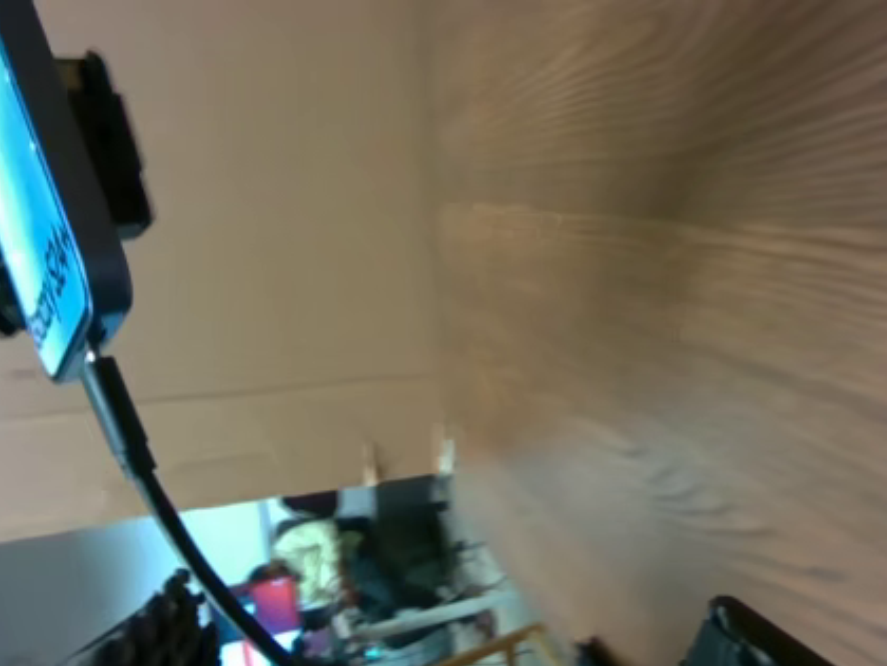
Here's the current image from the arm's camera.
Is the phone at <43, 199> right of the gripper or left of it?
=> left
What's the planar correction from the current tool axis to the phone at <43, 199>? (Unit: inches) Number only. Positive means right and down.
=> [-3.1, -1.9]
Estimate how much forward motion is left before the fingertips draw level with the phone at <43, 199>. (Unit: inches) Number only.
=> 2.2
